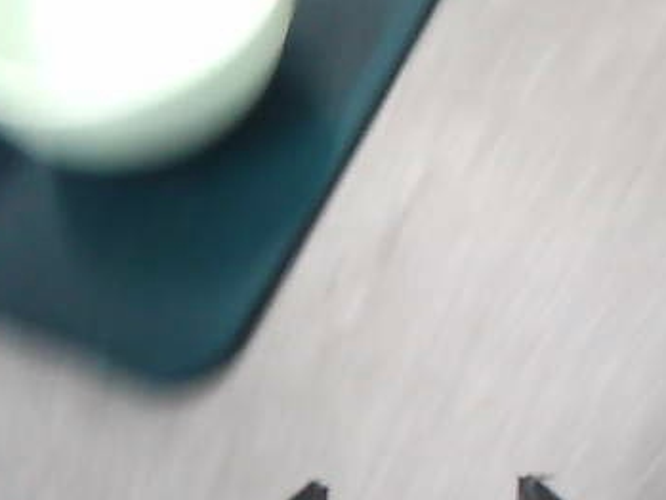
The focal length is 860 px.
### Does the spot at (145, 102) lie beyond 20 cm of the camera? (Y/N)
Y

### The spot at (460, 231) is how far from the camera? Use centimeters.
Looks like 31.8 cm.

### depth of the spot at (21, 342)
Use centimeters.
About 32.2 cm from the camera.

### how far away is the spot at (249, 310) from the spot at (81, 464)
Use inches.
Best guess: 2.9 in.

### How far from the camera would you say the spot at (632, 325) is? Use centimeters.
Around 28.4 cm.

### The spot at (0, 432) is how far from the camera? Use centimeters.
I'd estimate 30.4 cm.

